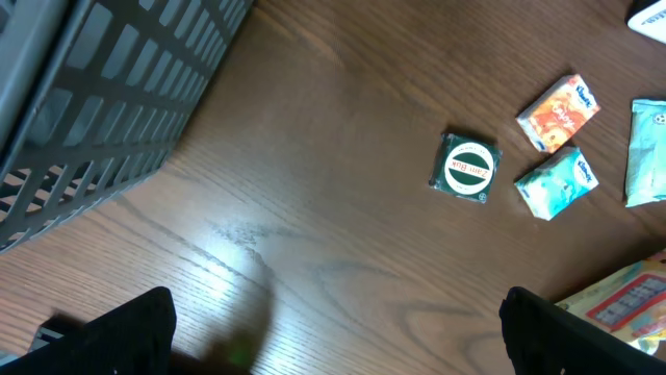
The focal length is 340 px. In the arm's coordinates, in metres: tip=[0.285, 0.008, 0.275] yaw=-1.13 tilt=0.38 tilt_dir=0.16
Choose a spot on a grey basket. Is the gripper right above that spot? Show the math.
Grey basket: pixel (132, 53)
Going straight down, the gripper lands at: (306, 195)
Offset right in the image ≈ -0.093 m
Offset up in the image ≈ 0.094 m
Image right, in the arm's axes = (cos(yaw), sin(yaw)) = (cos(-1.13), sin(-1.13)) = (0.427, -0.904)
Image up, in the arm's axes = (-sin(yaw), cos(yaw)) = (0.904, 0.427)
Move = offset right × image right + offset up × image up = -0.093 × (0.427, -0.904) + 0.094 × (0.904, 0.427) = (0.045, 0.124) m
Goal = tip + move = (0.285, 0.008) + (0.045, 0.124) = (0.330, 0.132) m
Length of the move = √(0.045² + 0.124²) = 0.132 m
Lined up (within 0.02 m)? 0.132 ≥ 0.02, so no
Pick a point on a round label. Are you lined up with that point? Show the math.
Round label: pixel (470, 163)
Going straight down, the gripper lands at: (306, 195)
Offset right in the image ≈ 0.175 m
Offset up in the image ≈ 0.039 m
Image right, in the arm's axes = (cos(yaw), sin(yaw)) = (cos(-1.13), sin(-1.13)) = (0.427, -0.904)
Image up, in the arm's axes = (-sin(yaw), cos(yaw)) = (0.904, 0.427)
Move = offset right × image right + offset up × image up = 0.175 × (0.427, -0.904) + 0.039 × (0.904, 0.427) = (0.110, -0.142) m
Goal = tip + move = (0.285, 0.008) + (0.110, -0.142) = (0.395, -0.134) m
Length of the move = √(0.110² + (-0.142)²) = 0.180 m
Lined up (within 0.02 m)? 0.180 ≥ 0.02, so no
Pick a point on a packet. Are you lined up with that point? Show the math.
Packet: pixel (560, 181)
Going straight down, the gripper lands at: (306, 195)
Offset right in the image ≈ 0.277 m
Offset up in the image ≈ 0.020 m
Image right, in the arm's axes = (cos(yaw), sin(yaw)) = (cos(-1.13), sin(-1.13)) = (0.427, -0.904)
Image up, in the arm's axes = (-sin(yaw), cos(yaw)) = (0.904, 0.427)
Move = offset right × image right + offset up × image up = 0.277 × (0.427, -0.904) + 0.020 × (0.904, 0.427) = (0.136, -0.242) m
Goal = tip + move = (0.285, 0.008) + (0.136, -0.242) = (0.421, -0.234) m
Length of the move = √(0.136² + (-0.242)²) = 0.278 m
Lined up (within 0.02 m)? 0.278 ≥ 0.02, so no
